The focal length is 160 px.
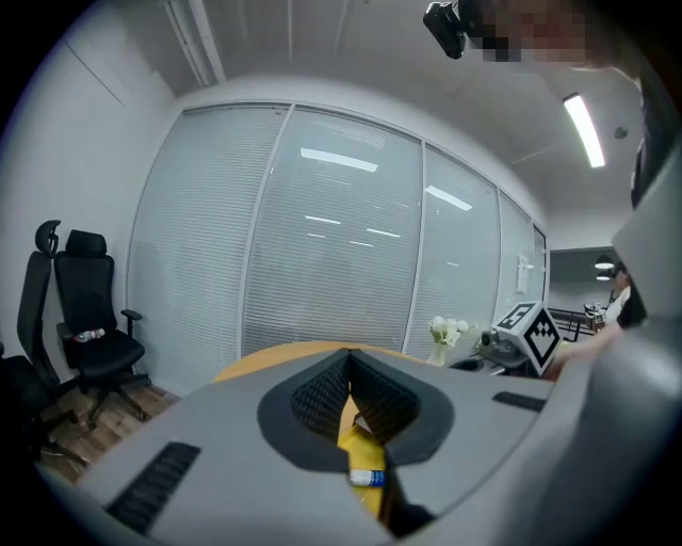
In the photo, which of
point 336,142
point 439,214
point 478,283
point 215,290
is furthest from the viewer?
point 478,283

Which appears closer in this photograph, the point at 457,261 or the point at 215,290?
the point at 215,290

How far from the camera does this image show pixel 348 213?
97.8 centimetres

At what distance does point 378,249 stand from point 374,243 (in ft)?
0.14

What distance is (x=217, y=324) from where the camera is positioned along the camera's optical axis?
2.708ft

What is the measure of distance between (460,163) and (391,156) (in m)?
0.80

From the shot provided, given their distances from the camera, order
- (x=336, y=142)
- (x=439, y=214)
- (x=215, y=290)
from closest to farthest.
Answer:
1. (x=215, y=290)
2. (x=336, y=142)
3. (x=439, y=214)

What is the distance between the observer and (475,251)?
118.7 cm

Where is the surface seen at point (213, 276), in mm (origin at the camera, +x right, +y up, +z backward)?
(-781, -30, -821)

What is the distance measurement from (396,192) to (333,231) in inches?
21.57

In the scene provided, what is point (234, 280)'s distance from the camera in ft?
2.78

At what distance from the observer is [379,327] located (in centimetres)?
102.1

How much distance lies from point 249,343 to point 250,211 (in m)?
0.81

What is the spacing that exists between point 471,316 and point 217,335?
1.97 m

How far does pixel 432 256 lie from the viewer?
108.8 centimetres

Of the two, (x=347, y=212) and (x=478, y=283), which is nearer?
(x=347, y=212)

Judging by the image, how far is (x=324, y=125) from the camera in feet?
3.09

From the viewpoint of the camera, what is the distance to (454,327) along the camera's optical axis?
1.589 feet

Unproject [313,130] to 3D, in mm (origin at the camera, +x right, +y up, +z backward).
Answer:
(-208, 1016, -929)

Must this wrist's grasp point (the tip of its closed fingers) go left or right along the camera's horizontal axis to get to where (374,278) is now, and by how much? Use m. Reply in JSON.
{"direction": "right", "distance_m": 0.194}

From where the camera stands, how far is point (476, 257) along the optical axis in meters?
1.19

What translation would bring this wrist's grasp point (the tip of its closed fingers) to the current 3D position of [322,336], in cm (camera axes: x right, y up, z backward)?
(-13.5, -34.9, -84.3)

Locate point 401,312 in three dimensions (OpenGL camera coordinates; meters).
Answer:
(0.400, -0.283, -1.048)

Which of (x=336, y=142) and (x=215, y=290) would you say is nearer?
(x=215, y=290)

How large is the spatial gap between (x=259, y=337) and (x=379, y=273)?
85.8 centimetres

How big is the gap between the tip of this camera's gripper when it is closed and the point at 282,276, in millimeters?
879

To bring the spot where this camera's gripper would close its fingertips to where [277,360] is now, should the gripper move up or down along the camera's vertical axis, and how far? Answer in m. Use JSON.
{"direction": "down", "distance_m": 0.328}
